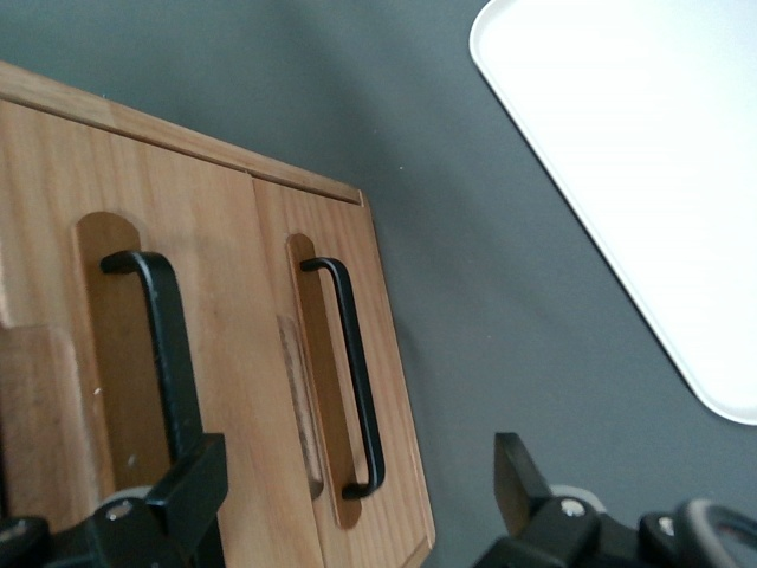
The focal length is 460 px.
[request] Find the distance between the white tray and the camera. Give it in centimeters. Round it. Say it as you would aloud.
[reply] thirty-five centimetres
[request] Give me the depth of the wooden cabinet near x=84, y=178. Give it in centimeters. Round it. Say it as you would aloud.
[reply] nineteen centimetres
